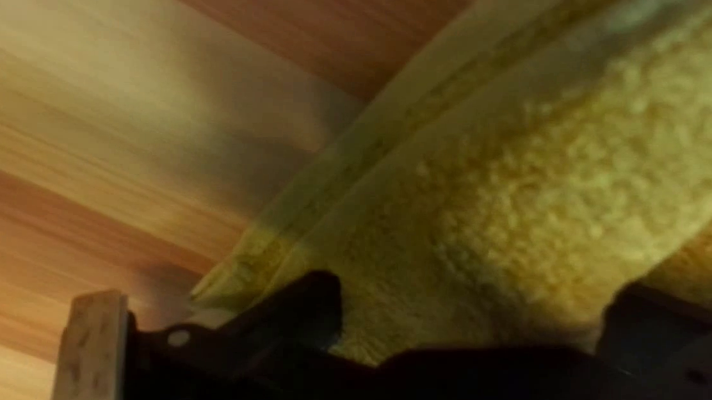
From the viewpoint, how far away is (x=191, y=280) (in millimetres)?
132

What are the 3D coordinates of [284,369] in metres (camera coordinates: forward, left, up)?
(0.084, 0.013, -0.030)

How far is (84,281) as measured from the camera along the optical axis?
131mm

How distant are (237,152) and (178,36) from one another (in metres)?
0.029

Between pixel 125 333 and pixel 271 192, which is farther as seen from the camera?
pixel 271 192

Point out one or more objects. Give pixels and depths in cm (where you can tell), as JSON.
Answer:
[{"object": "fuzzy yellow cloth", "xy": [553, 202]}, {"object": "striped wooden counter", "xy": [105, 88], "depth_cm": 10.6}]

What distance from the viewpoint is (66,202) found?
4.71 inches

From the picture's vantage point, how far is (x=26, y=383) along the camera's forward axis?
0.487 feet

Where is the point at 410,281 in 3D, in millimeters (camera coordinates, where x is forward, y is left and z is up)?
(118, -14, -20)

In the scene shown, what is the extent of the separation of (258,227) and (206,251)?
0.059ft

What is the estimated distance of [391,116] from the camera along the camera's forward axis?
0.352 ft

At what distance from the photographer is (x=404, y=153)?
10.6 cm

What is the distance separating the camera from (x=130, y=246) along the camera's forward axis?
0.415 ft

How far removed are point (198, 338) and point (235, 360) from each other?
0.039 feet

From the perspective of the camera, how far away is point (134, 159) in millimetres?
114

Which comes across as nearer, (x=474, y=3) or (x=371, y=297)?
(x=474, y=3)

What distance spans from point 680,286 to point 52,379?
18.1 cm
